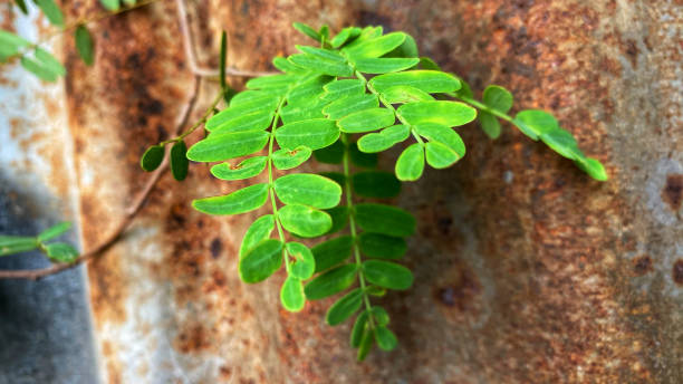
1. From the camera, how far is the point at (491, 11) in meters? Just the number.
0.152
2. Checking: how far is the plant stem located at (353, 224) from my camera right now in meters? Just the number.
0.144
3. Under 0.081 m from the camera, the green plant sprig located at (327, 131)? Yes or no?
No.
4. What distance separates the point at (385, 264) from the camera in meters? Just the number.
0.143
